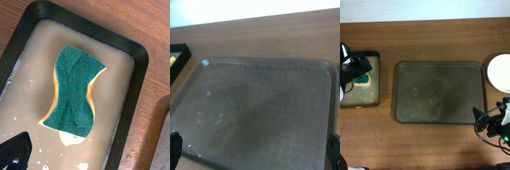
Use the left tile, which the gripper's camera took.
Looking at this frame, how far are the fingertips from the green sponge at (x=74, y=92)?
127 millimeters.

